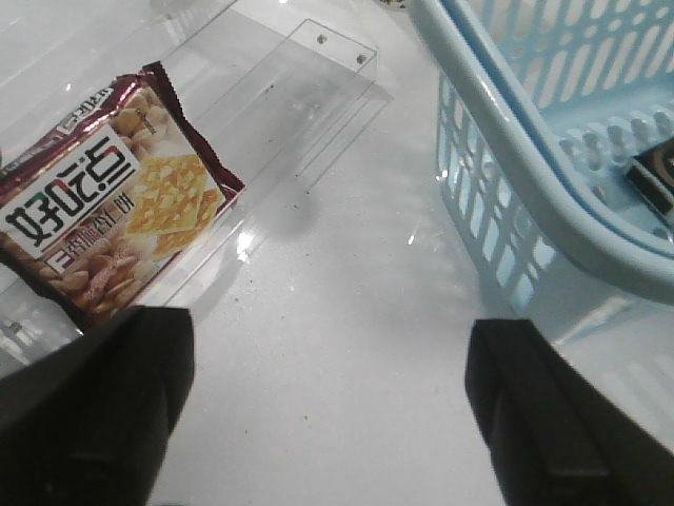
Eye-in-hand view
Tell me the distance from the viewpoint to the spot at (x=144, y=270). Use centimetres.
35.0 cm.
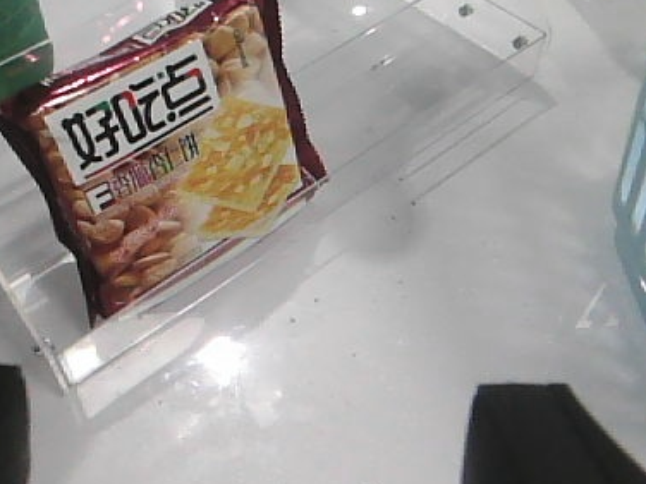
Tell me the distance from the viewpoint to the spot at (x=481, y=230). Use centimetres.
46.6 cm.
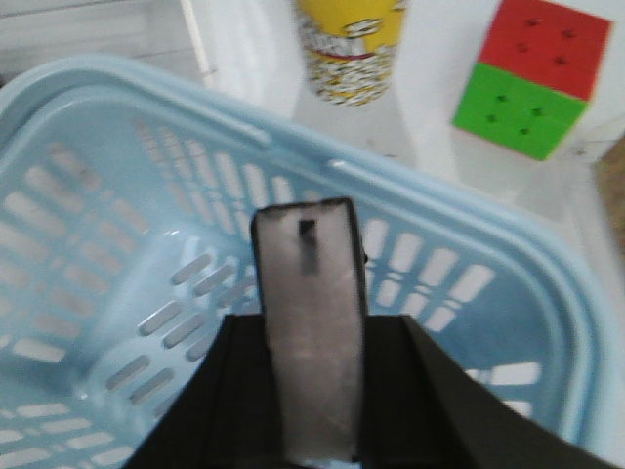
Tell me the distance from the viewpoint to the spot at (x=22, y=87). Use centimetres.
24.6 cm.
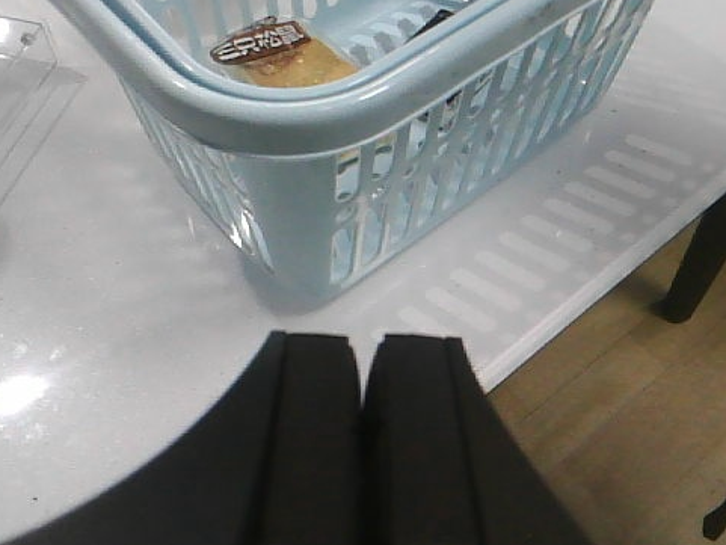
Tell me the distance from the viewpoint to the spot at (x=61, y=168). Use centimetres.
45.5 cm.
